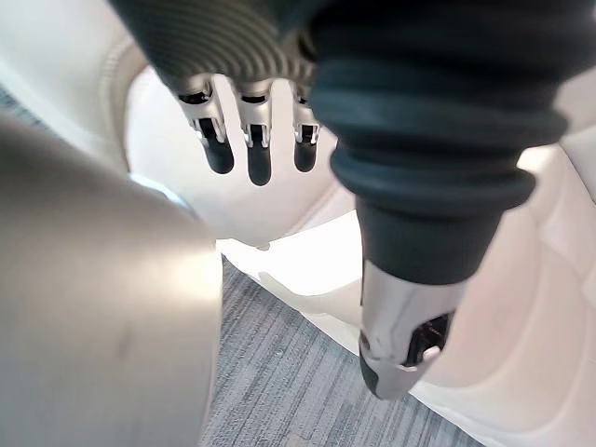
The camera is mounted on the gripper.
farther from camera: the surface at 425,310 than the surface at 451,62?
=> Yes
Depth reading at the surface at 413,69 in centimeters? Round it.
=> 5cm
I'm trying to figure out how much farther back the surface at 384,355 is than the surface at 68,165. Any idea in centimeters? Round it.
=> 4cm
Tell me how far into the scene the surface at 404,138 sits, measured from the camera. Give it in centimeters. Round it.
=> 5cm
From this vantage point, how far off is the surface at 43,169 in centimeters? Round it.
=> 5cm
